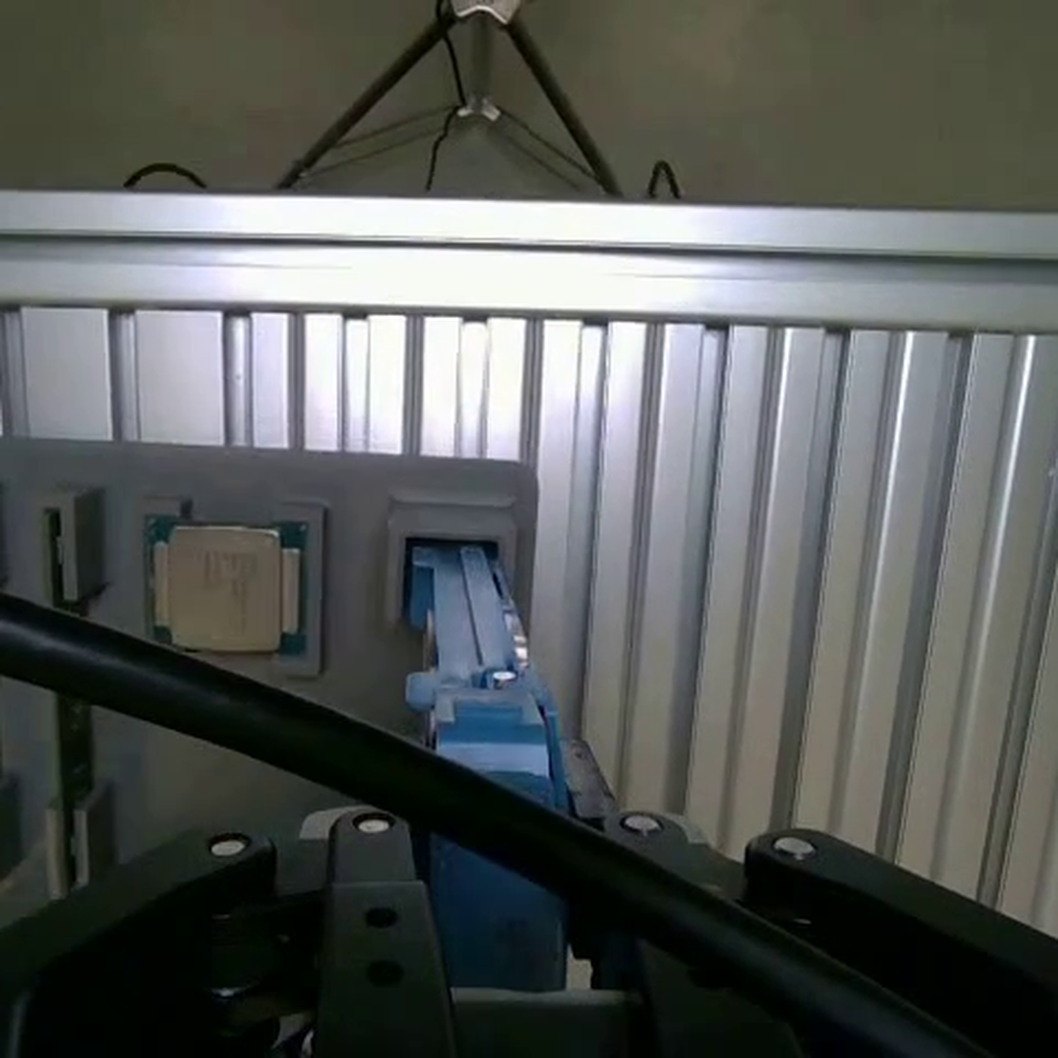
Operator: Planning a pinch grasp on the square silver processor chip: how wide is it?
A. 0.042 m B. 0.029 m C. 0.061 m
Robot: A
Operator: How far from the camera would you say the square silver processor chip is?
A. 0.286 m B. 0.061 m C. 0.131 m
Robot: A
